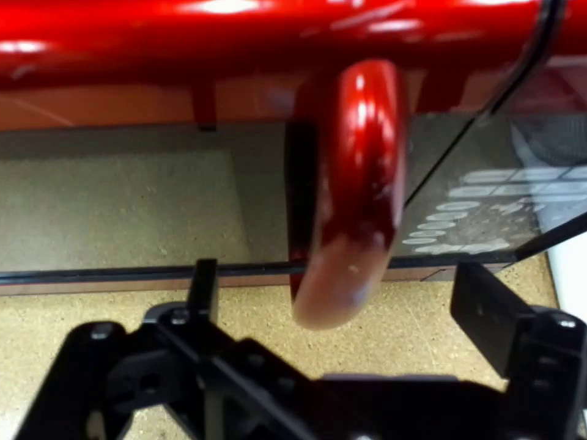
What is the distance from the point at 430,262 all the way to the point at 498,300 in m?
0.147

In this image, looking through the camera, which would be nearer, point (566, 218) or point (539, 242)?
point (566, 218)

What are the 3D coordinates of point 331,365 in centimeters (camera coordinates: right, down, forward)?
(2.7, 10.5, 32.7)

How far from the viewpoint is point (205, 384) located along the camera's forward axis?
0.307ft

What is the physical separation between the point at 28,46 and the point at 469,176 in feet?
0.490

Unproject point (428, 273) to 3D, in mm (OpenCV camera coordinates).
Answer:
(89, 36, 309)

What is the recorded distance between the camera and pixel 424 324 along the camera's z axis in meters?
0.340

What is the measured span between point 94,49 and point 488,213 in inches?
7.15

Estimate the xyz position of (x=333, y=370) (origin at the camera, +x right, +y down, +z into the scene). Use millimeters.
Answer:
(28, 109, 326)

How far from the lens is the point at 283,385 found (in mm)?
85

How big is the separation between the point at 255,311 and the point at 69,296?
145mm

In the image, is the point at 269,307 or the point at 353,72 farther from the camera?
the point at 269,307

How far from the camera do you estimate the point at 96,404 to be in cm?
8.3

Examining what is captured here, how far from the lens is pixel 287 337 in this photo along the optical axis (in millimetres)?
331

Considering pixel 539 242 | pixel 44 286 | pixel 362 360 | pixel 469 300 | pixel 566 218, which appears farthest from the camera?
pixel 362 360

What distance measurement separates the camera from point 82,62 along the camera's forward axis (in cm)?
9.0

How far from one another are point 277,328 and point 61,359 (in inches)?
9.70

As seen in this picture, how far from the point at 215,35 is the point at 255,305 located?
0.267m

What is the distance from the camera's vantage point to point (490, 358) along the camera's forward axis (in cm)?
14.2

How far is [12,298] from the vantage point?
0.331 meters

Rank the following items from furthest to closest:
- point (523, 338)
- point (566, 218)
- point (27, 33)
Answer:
point (566, 218)
point (523, 338)
point (27, 33)

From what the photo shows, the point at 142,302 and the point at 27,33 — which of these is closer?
the point at 27,33

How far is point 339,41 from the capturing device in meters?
0.093
